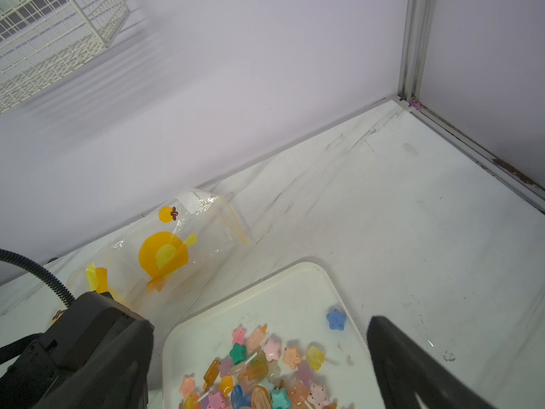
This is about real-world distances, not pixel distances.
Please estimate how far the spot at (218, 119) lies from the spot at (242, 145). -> 81 millimetres
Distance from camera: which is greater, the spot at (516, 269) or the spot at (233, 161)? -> the spot at (233, 161)
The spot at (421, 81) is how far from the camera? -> 509 millimetres
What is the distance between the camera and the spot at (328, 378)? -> 277 millimetres
